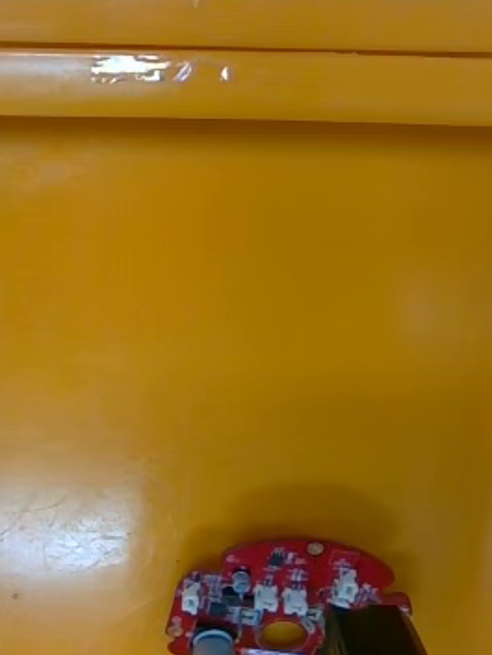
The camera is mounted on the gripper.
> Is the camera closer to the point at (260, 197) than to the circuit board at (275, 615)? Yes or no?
Yes.
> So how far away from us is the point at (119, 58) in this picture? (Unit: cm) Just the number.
15.9
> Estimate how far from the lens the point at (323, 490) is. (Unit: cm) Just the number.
28.3
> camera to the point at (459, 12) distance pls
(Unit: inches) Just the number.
6.4
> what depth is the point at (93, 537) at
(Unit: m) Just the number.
0.281
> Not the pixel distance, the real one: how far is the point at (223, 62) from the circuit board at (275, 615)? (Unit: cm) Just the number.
21.1
